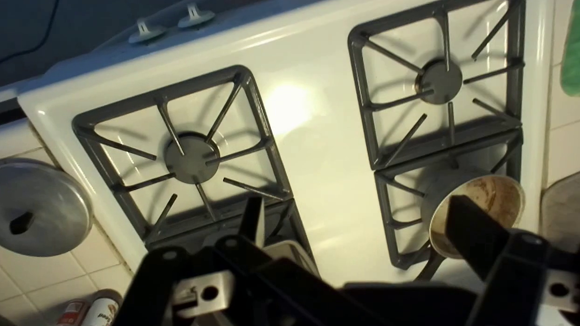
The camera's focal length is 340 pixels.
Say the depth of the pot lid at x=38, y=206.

about 49.4 centimeters

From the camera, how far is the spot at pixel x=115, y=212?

about 54.4 centimeters

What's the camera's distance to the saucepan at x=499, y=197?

about 56.9 centimeters

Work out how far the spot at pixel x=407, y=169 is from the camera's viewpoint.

about 57.6 centimeters

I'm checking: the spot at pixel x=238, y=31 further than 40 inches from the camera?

nope

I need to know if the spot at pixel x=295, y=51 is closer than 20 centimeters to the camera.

nope

